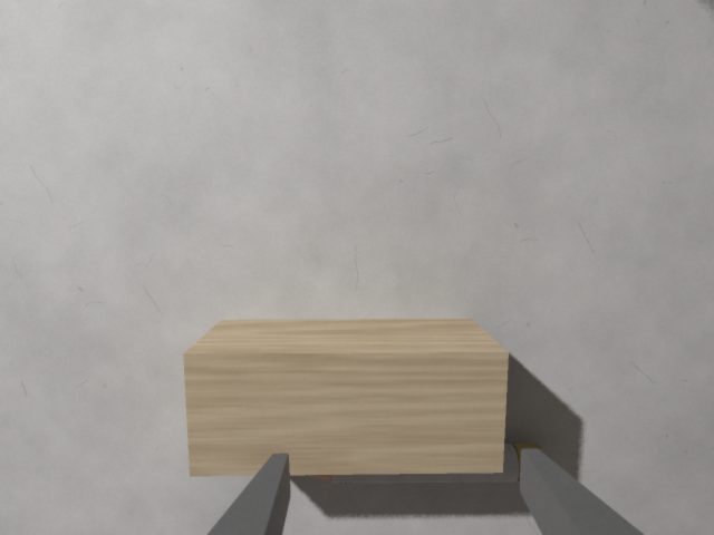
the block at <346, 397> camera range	181mm
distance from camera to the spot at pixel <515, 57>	216mm
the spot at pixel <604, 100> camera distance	220mm
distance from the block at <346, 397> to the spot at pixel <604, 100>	188mm
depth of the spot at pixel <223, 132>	218mm
